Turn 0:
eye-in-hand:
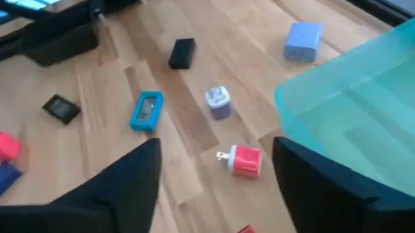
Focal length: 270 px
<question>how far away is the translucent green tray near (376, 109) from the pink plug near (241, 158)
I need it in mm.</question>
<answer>185</answer>
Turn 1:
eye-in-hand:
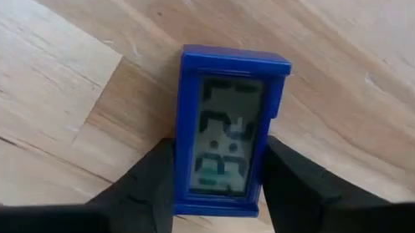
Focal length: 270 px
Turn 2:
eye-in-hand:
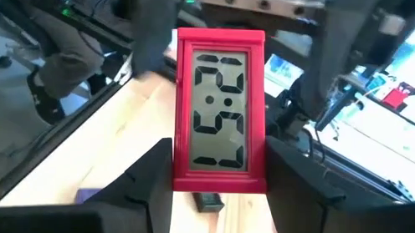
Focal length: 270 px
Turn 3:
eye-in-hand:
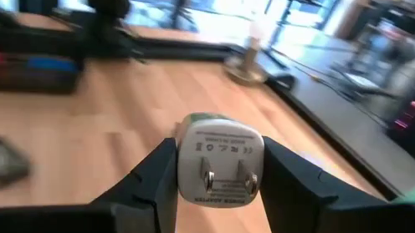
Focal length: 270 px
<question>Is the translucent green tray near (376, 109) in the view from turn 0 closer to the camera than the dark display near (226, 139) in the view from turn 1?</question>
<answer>No.</answer>
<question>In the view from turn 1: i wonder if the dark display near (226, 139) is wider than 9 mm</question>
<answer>Yes.</answer>
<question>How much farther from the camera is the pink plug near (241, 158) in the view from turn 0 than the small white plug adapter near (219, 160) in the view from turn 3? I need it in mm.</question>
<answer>218</answer>
